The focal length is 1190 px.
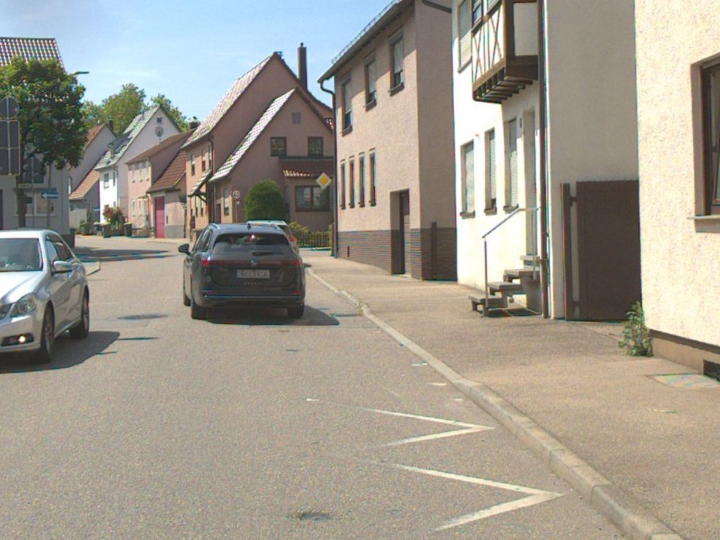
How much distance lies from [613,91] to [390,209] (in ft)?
53.6

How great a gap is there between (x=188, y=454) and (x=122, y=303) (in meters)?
15.1

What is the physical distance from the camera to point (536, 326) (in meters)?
15.9

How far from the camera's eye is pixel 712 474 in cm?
686

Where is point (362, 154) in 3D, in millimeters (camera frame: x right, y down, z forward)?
(72, -3419, 36927)

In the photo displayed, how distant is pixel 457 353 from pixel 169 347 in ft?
11.9

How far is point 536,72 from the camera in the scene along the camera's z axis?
17.4 meters

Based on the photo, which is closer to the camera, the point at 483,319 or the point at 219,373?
the point at 219,373

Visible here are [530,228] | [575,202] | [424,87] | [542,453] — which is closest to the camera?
[542,453]

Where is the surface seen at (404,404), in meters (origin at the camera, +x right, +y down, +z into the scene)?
(0.36, 1.08, 10.16)

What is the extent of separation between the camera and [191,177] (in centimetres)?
7908

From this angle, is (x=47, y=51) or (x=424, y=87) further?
(x=47, y=51)

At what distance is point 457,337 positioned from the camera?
49.8 ft

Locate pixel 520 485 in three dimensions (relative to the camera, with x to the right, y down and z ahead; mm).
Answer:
(926, 1192, 7094)

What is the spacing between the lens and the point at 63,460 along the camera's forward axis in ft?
25.1

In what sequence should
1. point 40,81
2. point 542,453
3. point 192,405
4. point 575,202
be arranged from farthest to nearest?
point 40,81 → point 575,202 → point 192,405 → point 542,453

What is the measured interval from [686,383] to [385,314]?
9074 millimetres

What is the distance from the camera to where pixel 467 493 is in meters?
6.82

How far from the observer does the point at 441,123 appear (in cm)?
2935

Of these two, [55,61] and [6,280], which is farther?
[55,61]

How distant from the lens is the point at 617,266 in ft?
55.7

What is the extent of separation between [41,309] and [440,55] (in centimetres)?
1785

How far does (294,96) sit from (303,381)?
181 ft
